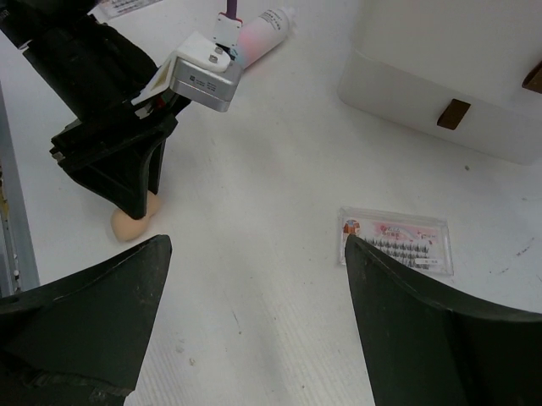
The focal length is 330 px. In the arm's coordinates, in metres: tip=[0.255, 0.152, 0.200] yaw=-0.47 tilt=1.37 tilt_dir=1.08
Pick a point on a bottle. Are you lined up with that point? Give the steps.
Bottle: pixel (264, 33)
Going straight down, the gripper lands at: (245, 314)
Offset right in the picture ≈ 0.008 m
Offset up in the picture ≈ 0.340 m
Picture right, in the arm's axes = (cos(yaw), sin(yaw)) = (cos(-0.47), sin(-0.47)) = (0.892, -0.453)
Picture up, in the arm's axes = (-sin(yaw), cos(yaw)) = (0.453, 0.892)
Move = offset right × picture right + offset up × picture up = 0.008 × (0.892, -0.453) + 0.340 × (0.453, 0.892) = (0.161, 0.300) m
New position = tip + move = (0.255, 0.152) + (0.161, 0.300) = (0.416, 0.452) m
Distance to move = √(0.161² + 0.300²) = 0.340 m
Lined up (within 0.02 m)? 0.340 ≥ 0.02, so no
